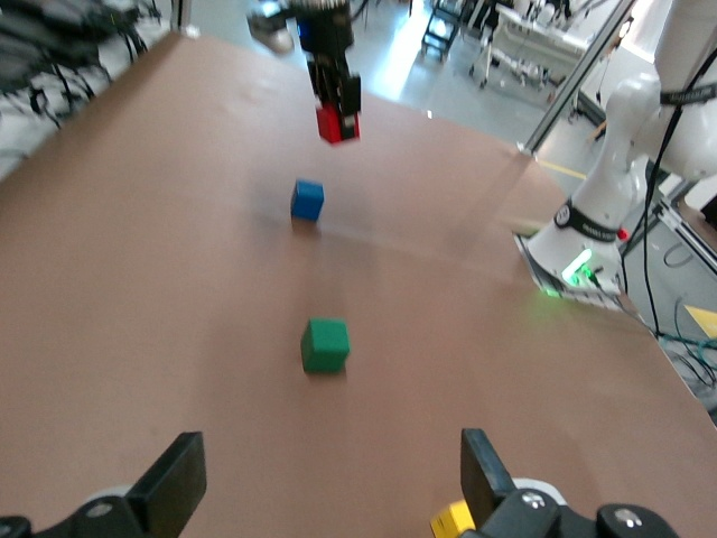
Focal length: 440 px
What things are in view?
There are red, blue, green and yellow cubes, a brown table, a white robot arm, black grippers and cables.
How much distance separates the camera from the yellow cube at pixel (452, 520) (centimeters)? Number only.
43.9
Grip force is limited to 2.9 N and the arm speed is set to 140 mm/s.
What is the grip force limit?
The grip force limit is 2.9 N.
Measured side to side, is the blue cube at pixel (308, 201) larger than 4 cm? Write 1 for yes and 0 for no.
1
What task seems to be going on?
Robots picking up colored cubes.
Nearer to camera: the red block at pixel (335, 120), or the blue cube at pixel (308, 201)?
red block
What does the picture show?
A brown table with colored cubes on it, a white robot arm at the side, and gripper fingers in view.
